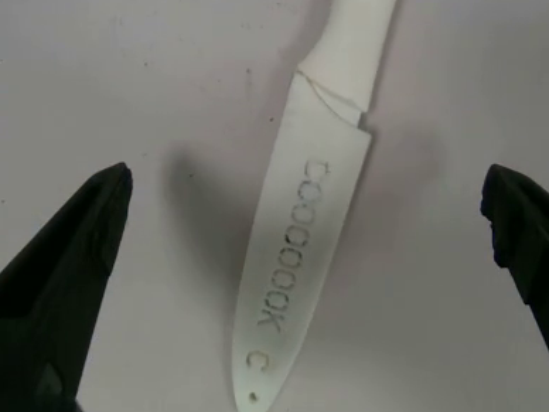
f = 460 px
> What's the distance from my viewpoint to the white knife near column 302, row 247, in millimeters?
133 mm
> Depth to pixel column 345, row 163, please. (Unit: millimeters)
130 mm
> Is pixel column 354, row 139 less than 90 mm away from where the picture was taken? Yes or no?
No
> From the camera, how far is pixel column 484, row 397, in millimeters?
148 mm
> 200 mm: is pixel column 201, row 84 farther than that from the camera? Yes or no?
No
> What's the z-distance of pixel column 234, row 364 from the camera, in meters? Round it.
0.14 m
